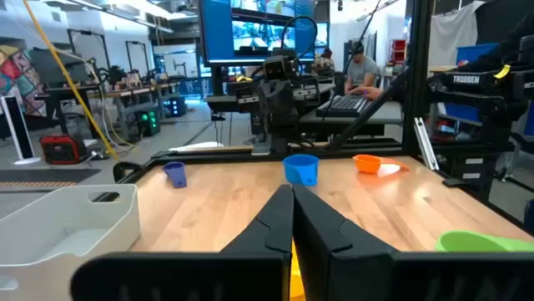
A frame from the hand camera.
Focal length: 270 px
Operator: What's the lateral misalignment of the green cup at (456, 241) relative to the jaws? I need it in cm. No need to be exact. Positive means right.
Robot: 23
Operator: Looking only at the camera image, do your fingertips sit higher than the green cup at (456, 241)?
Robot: yes
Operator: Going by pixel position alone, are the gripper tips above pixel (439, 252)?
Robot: yes
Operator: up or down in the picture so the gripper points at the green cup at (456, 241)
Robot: down
